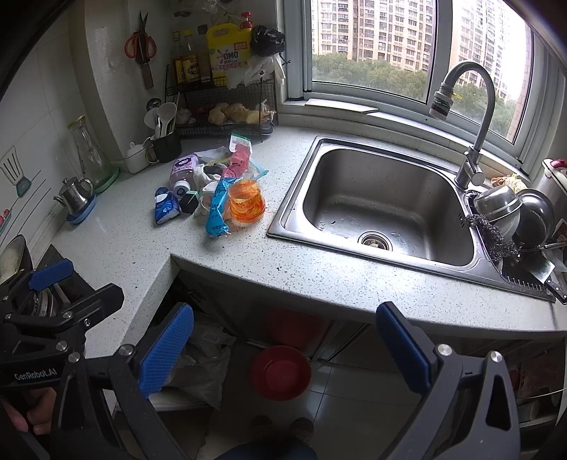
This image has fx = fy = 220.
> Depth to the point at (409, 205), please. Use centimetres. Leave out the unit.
61.0
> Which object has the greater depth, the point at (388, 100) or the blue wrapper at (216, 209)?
point at (388, 100)
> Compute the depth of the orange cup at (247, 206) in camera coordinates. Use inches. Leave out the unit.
13.6
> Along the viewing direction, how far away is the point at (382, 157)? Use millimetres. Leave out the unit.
541
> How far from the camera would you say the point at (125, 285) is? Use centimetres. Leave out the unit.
30.3
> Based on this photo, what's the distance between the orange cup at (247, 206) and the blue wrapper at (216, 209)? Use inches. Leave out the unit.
2.0
